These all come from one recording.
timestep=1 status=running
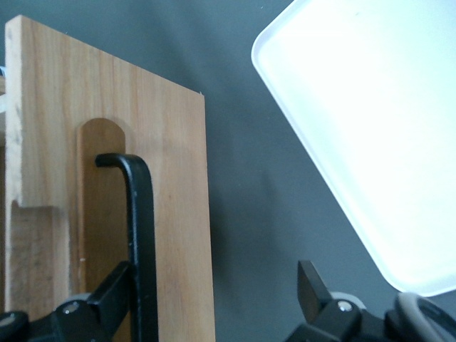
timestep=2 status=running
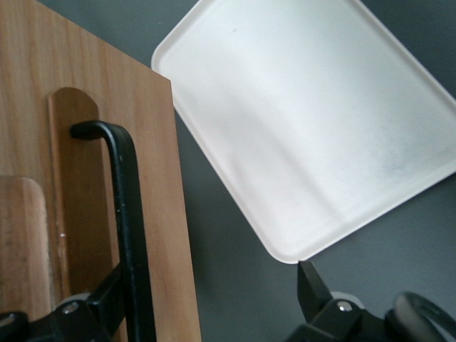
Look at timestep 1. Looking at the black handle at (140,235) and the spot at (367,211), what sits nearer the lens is the black handle at (140,235).
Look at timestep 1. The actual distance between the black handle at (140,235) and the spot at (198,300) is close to 5.4 in.
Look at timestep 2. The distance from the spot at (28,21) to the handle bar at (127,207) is 4.6 in.
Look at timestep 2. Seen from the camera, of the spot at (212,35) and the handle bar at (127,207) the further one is the spot at (212,35).
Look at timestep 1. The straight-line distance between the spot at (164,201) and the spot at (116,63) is 4.4 in.
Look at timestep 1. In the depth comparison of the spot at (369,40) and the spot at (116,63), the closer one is the spot at (116,63).
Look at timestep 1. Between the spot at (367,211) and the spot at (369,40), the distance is 8.1 in.
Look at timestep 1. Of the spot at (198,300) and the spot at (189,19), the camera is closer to the spot at (198,300).
